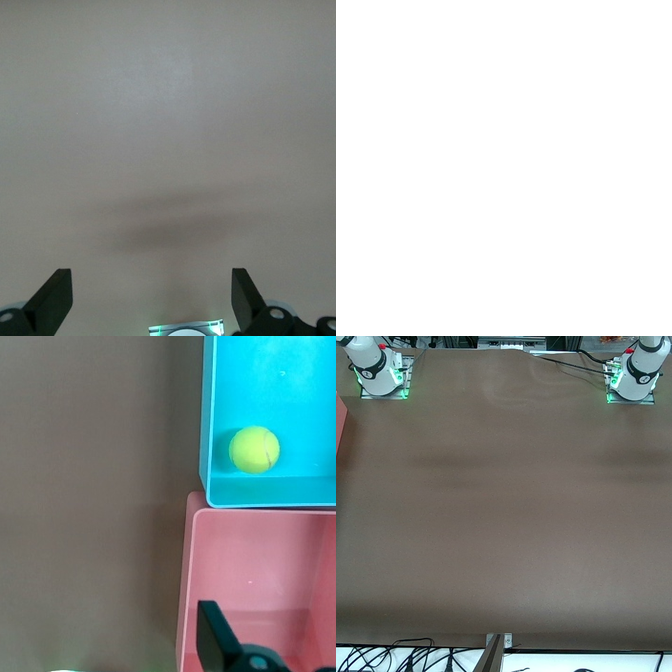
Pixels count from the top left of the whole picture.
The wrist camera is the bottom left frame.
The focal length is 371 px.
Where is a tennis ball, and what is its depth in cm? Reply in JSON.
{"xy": [255, 449], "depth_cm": 46.6}
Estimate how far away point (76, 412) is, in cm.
48.3
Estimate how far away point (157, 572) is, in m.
0.558
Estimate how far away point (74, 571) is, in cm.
55.6
